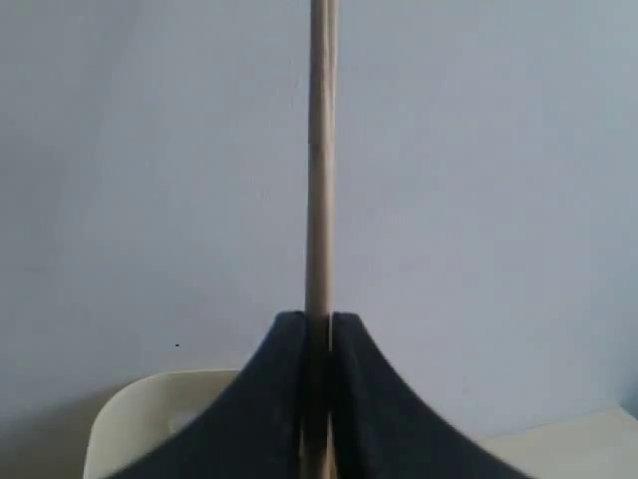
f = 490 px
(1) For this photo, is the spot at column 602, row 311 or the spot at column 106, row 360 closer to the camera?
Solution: spot at column 106, row 360
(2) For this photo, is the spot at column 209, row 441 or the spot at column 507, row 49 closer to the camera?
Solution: spot at column 209, row 441
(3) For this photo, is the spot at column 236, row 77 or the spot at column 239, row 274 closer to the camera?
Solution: spot at column 236, row 77
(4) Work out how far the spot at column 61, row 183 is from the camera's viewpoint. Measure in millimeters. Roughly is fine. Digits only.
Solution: 245
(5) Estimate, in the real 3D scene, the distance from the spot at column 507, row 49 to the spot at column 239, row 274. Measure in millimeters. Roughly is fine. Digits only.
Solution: 225
